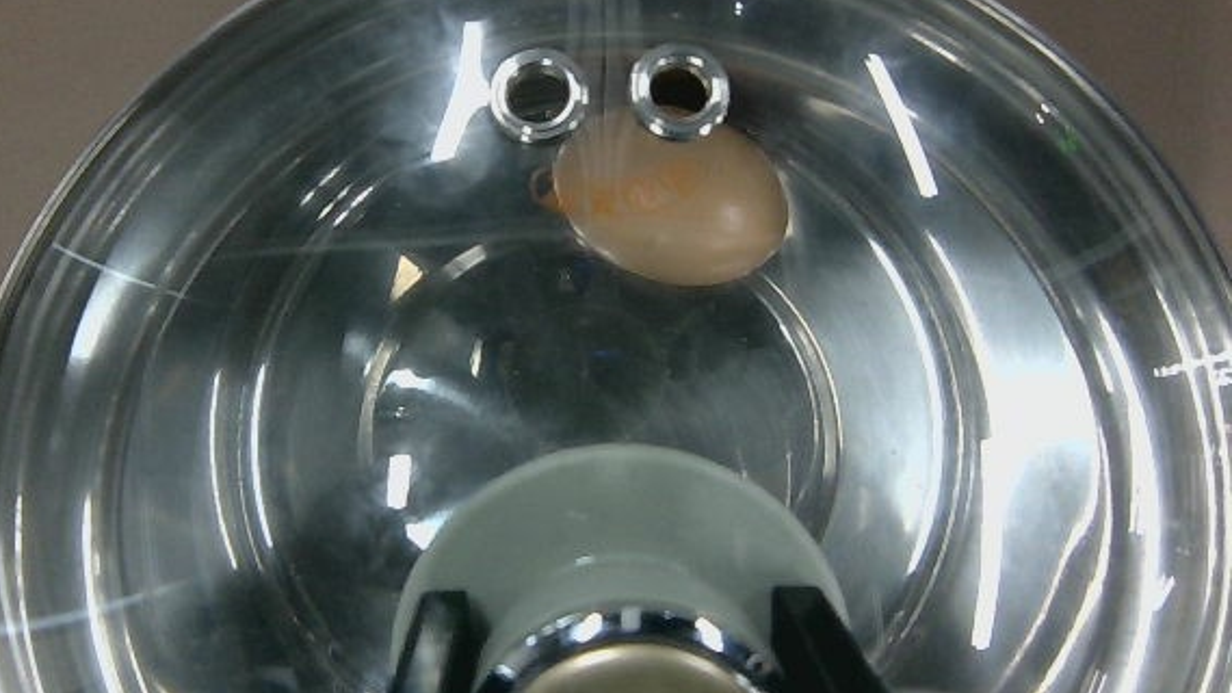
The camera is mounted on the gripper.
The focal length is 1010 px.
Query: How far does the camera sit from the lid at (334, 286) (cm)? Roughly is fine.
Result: 26 cm
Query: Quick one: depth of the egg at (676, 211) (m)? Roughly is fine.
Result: 0.25 m
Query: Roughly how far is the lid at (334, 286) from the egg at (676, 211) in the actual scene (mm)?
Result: 90 mm
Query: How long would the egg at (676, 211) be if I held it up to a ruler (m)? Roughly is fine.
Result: 0.06 m
